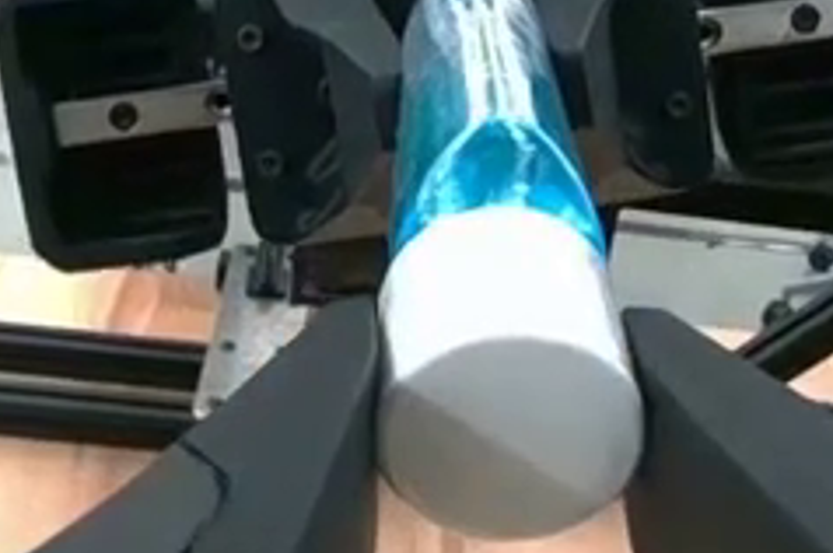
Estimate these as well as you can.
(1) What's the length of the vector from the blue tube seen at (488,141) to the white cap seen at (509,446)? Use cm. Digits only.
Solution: 3.6
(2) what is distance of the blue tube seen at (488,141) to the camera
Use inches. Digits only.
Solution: 4.6
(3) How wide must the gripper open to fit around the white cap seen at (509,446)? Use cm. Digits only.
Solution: 1.9
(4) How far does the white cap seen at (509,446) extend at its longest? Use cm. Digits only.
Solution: 2.9
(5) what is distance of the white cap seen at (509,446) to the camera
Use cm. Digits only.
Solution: 9.2
